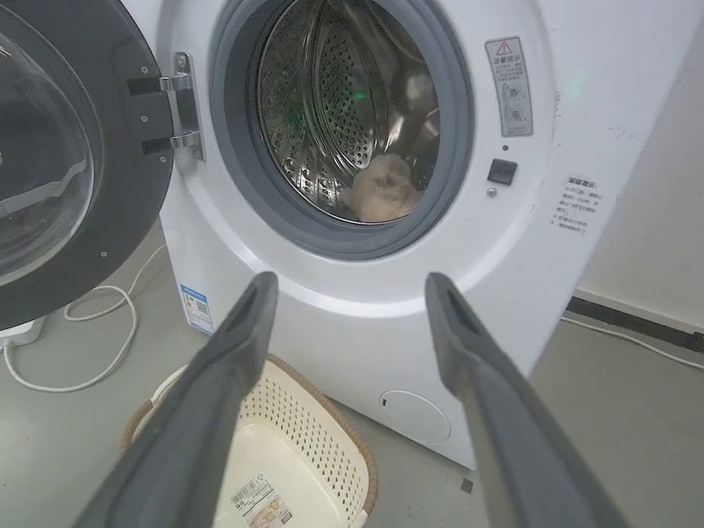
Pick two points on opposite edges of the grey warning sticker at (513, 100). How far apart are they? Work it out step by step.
Real size: about 8.2 cm
Edge pixels: (502, 38), (520, 135)
Size in pixels = sqrt((520 - 502)^2 + (135 - 38)^2) = 99 px
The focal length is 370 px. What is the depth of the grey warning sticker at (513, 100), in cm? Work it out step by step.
Distance from the camera = focal length * real size / size in pixels = 370 * 8.2 / 99 = 30.6 cm
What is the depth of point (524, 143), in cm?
32.7
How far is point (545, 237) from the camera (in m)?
0.34
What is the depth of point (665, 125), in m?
0.66
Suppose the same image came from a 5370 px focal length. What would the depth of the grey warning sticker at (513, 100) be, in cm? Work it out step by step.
Distance from the camera = focal length * real size / size in pixels = 5370 * 8.2 / 99 = 444.8 cm
